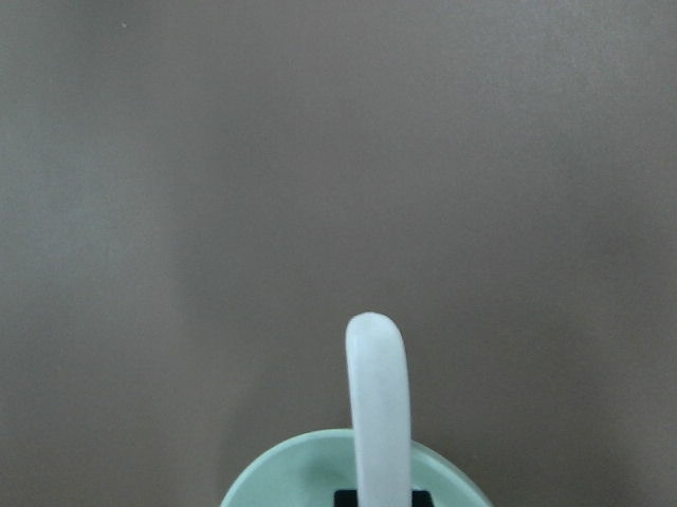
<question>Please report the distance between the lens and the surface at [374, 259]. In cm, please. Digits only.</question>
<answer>25.5</answer>
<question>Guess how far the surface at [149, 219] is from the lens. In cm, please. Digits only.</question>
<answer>30.7</answer>
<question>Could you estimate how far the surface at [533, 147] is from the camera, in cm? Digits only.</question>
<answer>23.4</answer>
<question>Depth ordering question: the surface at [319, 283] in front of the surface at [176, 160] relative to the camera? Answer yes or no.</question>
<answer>Yes</answer>
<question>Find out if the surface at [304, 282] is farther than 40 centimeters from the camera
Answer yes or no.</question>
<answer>No</answer>
